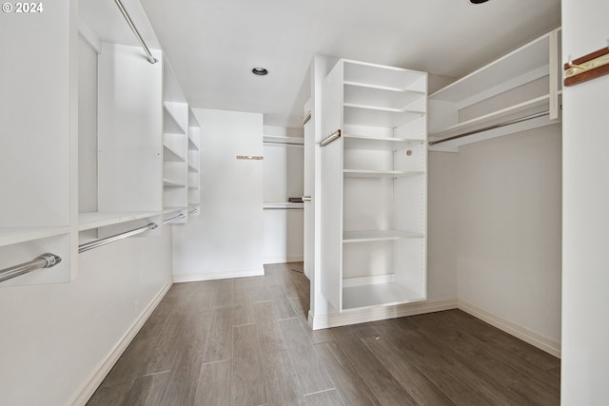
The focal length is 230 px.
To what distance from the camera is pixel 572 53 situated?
80cm

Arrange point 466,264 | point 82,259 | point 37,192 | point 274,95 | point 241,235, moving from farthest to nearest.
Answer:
point 241,235, point 274,95, point 466,264, point 82,259, point 37,192

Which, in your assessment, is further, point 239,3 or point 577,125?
point 239,3

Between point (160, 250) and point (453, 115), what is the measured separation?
3541 mm

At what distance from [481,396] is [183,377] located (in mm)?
1856

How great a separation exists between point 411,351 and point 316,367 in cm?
76

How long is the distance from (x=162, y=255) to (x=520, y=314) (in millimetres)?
3620

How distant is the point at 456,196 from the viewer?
8.11ft

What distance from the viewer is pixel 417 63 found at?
2.19 meters

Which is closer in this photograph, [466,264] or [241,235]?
[466,264]

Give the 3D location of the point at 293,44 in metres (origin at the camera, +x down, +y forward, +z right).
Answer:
(-1.33, 1.90, -0.09)

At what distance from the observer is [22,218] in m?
0.61

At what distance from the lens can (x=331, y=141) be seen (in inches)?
72.2

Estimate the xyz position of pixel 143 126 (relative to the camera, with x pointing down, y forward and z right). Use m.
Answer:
(-0.47, 1.41, -0.99)

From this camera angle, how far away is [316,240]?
2.05 m

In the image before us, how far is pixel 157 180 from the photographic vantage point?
1427mm

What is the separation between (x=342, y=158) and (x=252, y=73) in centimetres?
146

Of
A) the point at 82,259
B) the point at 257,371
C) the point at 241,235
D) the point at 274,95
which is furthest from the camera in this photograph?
the point at 241,235

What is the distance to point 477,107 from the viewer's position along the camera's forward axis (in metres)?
2.22

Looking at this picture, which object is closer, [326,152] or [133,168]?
[133,168]

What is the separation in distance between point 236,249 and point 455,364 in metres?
2.77

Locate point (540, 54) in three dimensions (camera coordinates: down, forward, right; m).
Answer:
(-1.00, 1.53, 1.59)

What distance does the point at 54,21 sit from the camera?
618mm
